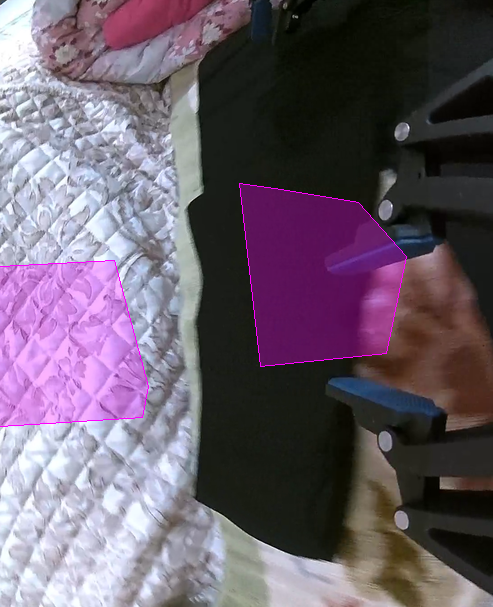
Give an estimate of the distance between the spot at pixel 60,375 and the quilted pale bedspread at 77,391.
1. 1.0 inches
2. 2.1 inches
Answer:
1
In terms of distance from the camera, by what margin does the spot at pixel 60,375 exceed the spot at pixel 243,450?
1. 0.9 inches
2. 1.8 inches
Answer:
2
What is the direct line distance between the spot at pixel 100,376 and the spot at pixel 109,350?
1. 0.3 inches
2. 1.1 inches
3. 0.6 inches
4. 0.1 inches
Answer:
2
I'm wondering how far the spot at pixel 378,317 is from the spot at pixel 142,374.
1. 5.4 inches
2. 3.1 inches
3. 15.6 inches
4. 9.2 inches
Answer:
4
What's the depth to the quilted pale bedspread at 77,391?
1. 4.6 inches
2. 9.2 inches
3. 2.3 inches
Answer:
2
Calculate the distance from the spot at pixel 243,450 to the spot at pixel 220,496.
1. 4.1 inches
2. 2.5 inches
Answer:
2
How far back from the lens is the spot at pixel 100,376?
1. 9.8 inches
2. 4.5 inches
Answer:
1
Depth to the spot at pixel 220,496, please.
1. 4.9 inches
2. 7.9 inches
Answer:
2
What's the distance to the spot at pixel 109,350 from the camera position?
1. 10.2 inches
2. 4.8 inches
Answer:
1
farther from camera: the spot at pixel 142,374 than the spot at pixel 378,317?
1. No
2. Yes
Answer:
2
